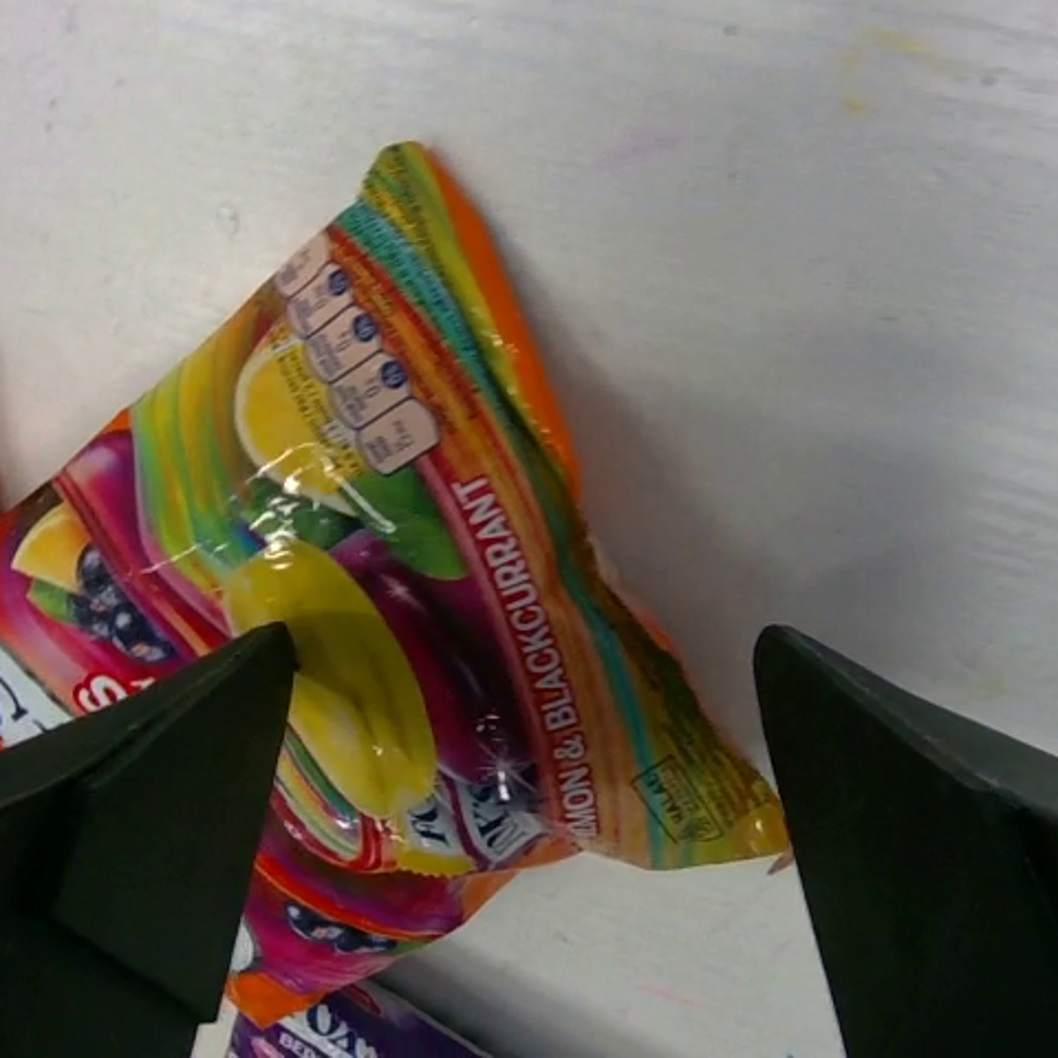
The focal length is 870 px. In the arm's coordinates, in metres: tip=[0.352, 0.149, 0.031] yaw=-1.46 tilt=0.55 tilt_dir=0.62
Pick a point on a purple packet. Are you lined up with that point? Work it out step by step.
Purple packet: pixel (360, 1023)
Spot straight below the gripper: (523, 647)
Offset right in the image ≈ -0.047 m
Offset up in the image ≈ -0.125 m
Image right, in the arm's axes = (cos(yaw), sin(yaw)) = (cos(-1.46), sin(-1.46)) = (0.111, -0.994)
Image up, in the arm's axes = (-sin(yaw), cos(yaw)) = (0.994, 0.111)
Move = offset right × image right + offset up × image up = -0.047 × (0.111, -0.994) + (-0.125) × (0.994, 0.111) = (-0.129, 0.033) m
Goal = tip + move = (0.352, 0.149) + (-0.129, 0.033) = (0.223, 0.182) m
Length of the move = √((-0.129)² + 0.033²) = 0.133 m
Lined up (within 0.02 m)? 0.133 ≥ 0.02, so no
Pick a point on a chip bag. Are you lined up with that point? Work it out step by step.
Chip bag: pixel (349, 472)
Spot straight below the gripper: (523, 647)
Offset right in the image ≈ -0.027 m
Offset up in the image ≈ 0.032 m
Image right, in the arm's axes = (cos(yaw), sin(yaw)) = (cos(-1.46), sin(-1.46)) = (0.111, -0.994)
Image up, in the arm's axes = (-sin(yaw), cos(yaw)) = (0.994, 0.111)
Move = offset right × image right + offset up × image up = -0.027 × (0.111, -0.994) + 0.032 × (0.994, 0.111) = (0.029, 0.030) m
Goal = tip + move = (0.352, 0.149) + (0.029, 0.030) = (0.381, 0.179) m
Length of the move = √(0.029² + 0.030²) = 0.042 m
Lined up (within 0.02 m)? 0.042 ≥ 0.02, so no
